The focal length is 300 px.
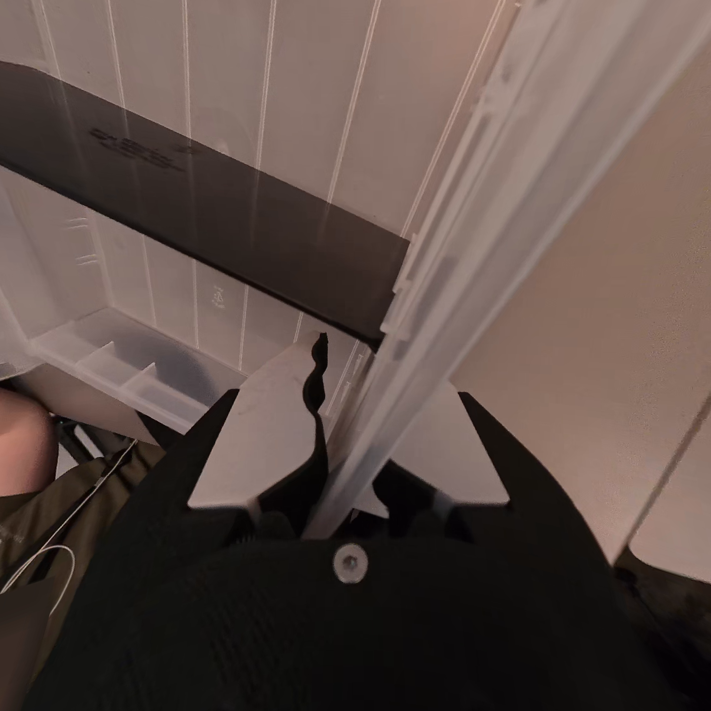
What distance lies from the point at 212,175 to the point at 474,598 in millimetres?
157

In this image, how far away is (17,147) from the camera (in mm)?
94

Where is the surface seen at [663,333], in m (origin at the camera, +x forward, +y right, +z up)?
(0.129, 0.133, 0.010)

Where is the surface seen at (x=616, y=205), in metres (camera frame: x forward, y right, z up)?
(0.114, 0.099, 0.057)

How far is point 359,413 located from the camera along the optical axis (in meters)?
0.086

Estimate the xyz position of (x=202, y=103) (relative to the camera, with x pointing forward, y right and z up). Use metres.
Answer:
(0.140, -0.072, 0.118)

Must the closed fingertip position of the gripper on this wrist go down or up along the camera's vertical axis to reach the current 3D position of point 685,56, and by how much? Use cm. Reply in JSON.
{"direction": "up", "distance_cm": 2.6}

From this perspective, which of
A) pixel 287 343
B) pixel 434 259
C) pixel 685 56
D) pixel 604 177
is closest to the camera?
pixel 685 56

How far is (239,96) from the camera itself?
13.4cm

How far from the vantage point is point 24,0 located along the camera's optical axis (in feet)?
0.444

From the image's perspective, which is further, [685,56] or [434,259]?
[434,259]

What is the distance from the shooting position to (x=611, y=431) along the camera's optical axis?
0.160 m

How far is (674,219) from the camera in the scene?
0.110m

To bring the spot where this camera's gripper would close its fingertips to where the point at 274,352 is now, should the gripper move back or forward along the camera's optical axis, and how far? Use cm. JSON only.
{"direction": "forward", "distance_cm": 5.1}

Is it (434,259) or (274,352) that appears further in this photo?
(274,352)

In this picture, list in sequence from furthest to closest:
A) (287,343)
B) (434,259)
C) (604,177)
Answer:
(287,343), (604,177), (434,259)

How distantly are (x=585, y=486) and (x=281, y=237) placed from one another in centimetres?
22.4

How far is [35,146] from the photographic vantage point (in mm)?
98

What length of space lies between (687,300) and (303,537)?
0.172 m

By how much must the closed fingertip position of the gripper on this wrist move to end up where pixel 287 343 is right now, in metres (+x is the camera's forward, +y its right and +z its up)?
(0.049, -0.043, 0.000)

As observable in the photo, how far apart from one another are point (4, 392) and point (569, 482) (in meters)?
0.786

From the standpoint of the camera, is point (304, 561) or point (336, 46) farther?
point (336, 46)

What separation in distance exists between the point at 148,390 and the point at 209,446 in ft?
0.454

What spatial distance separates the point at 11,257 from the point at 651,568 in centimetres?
172.7

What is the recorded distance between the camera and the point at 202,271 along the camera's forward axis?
0.577 feet

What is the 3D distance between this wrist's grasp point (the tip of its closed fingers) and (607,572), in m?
0.113

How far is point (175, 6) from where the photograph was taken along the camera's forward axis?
0.409ft
